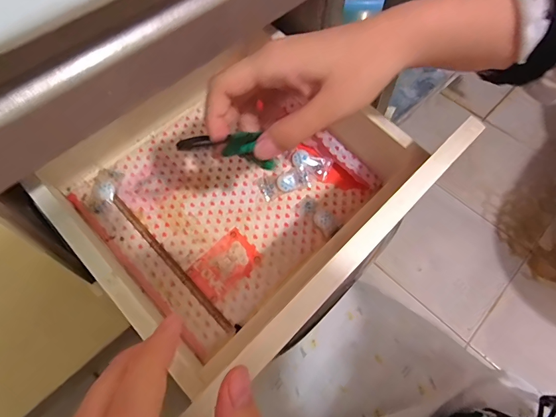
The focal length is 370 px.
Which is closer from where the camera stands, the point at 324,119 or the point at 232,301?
the point at 324,119

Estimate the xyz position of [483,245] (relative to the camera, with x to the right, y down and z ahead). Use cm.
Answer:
(49.5, 8.8, 90.4)

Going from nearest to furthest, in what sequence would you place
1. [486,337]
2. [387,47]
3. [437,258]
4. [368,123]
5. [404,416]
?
[387,47] → [368,123] → [404,416] → [486,337] → [437,258]

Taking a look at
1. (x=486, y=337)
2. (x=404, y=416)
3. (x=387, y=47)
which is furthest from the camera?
(x=486, y=337)

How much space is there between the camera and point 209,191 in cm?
37.5

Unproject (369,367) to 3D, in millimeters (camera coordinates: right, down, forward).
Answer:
(107, 185, 448)

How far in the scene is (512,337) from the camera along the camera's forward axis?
2.649ft

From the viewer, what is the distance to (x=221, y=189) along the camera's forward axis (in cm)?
37.7

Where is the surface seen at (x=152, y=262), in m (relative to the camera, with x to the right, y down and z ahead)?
(-0.114, 0.048, 0.346)

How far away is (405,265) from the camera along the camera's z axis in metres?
0.887

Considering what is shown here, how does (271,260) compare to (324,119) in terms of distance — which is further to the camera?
(271,260)

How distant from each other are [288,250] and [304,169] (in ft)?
0.286

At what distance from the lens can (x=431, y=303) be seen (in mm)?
851

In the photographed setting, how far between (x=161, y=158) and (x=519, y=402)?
1.617 ft

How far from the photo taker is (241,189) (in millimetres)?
379

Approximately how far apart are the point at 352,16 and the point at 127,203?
0.427 metres

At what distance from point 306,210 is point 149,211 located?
0.499ft

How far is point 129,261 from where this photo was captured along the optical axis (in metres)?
0.342

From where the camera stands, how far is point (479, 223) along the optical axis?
0.929m

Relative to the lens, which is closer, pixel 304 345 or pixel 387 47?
pixel 387 47

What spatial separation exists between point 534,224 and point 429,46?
2.899 ft

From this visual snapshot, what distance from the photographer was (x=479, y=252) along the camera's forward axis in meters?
0.899

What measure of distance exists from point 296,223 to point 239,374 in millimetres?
216
